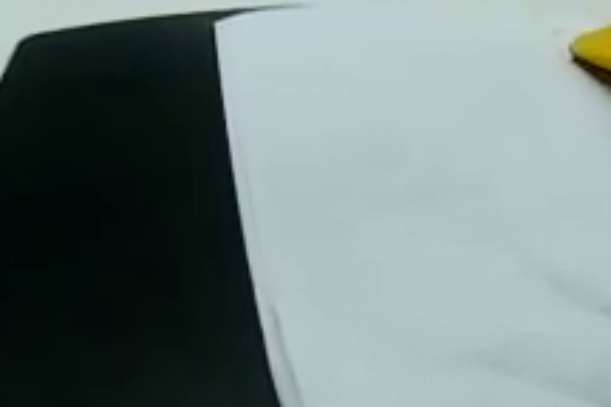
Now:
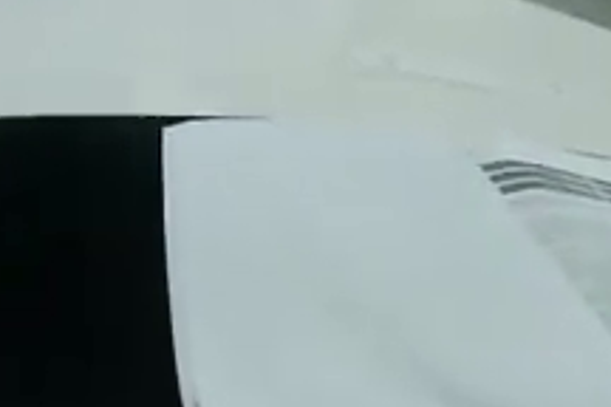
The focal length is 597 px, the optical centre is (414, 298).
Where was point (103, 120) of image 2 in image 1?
[147, 22]
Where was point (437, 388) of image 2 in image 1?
[551, 282]
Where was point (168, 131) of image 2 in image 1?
[220, 26]
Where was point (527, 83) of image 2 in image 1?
out of view
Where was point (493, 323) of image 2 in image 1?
[605, 208]
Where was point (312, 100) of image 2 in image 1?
out of view
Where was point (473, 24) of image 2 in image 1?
out of view
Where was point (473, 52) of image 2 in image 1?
out of view
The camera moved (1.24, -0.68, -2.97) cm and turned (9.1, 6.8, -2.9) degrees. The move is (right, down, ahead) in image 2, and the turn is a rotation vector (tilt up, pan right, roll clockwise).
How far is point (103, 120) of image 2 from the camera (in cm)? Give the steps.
Same point in image 1: (147, 22)
Lens distortion: too large to triangulate
Depth by eye ≈ 30.2 cm
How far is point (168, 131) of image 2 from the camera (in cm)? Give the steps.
Same point in image 1: (220, 26)
Lens distortion: too large to triangulate
Depth by eye ≈ 31.0 cm
